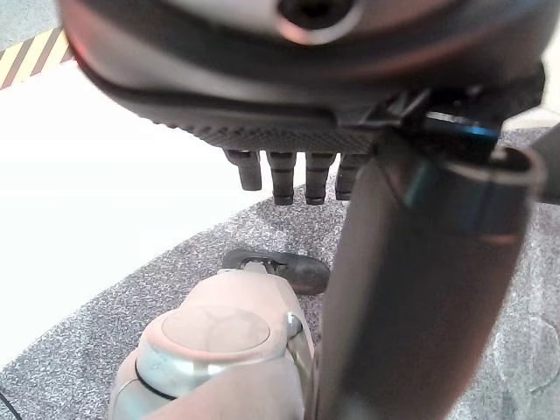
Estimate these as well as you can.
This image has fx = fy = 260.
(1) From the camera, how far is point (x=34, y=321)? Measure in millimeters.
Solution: Looks like 439 mm.
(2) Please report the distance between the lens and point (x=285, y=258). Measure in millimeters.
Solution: Point (x=285, y=258) sits about 459 mm away.
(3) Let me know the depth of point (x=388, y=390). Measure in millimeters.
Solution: Depth: 74 mm.
